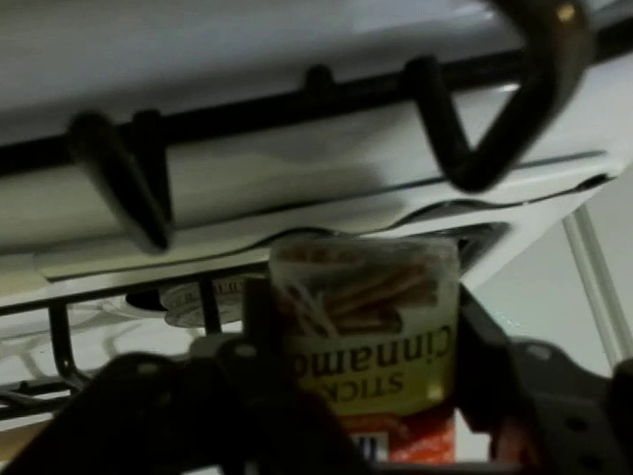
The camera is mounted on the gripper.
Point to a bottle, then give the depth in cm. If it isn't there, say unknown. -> (x=367, y=343), 15 centimeters
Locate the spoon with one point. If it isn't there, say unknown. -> unknown
